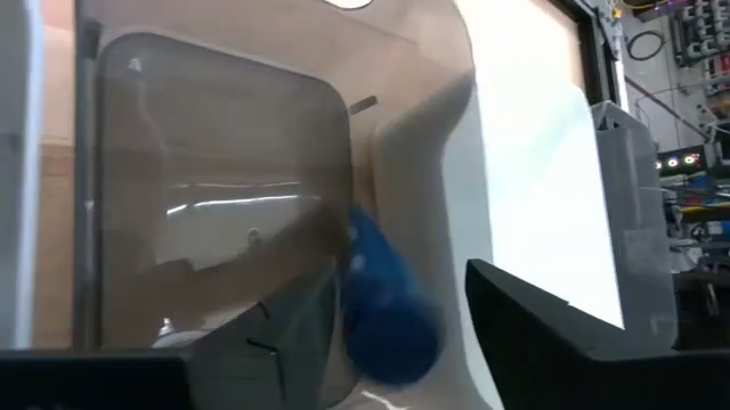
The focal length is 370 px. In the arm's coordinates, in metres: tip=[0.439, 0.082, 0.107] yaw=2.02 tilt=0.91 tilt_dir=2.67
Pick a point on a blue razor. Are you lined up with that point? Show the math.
Blue razor: at (382, 308)
Spot straight below the gripper: (253, 270)
Offset right in the picture ≈ 0.001 m
Offset up in the picture ≈ -0.010 m
Picture right, in the arm's axes = (cos(yaw), sin(yaw)) = (cos(2.02), sin(2.02)) = (-0.434, 0.901)
Picture up, in the arm's axes = (-sin(yaw), cos(yaw)) = (-0.901, -0.434)
Move = offset right × picture right + offset up × picture up = 0.001 × (-0.434, 0.901) + (-0.010) × (-0.901, -0.434) = (0.009, 0.005) m
New position = tip + move = (0.439, 0.082) + (0.009, 0.005) = (0.448, 0.087) m
Length of the move = √(0.009² + 0.005²) = 0.010 m
Lined up (within 0.02 m)? 0.010 < 0.02, so yes
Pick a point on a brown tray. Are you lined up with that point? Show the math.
Brown tray: at (218, 216)
Spot straight below the gripper: (253, 270)
Offset right in the picture ≈ -0.017 m
Offset up in the picture ≈ 0.024 m
Picture right, in the arm's axes = (cos(yaw), sin(yaw)) = (cos(2.02), sin(2.02)) = (-0.434, 0.901)
Picture up, in the arm's axes = (-sin(yaw), cos(yaw)) = (-0.901, -0.434)
Move = offset right × picture right + offset up × picture up = -0.017 × (-0.434, 0.901) + 0.024 × (-0.901, -0.434) = (-0.014, -0.026) m
New position = tip + move = (0.439, 0.082) + (-0.014, -0.026) = (0.425, 0.056) m
Length of the move = √((-0.014)² + (-0.026)²) = 0.030 m
Lined up (within 0.02 m)? 0.030 ≥ 0.02, so no
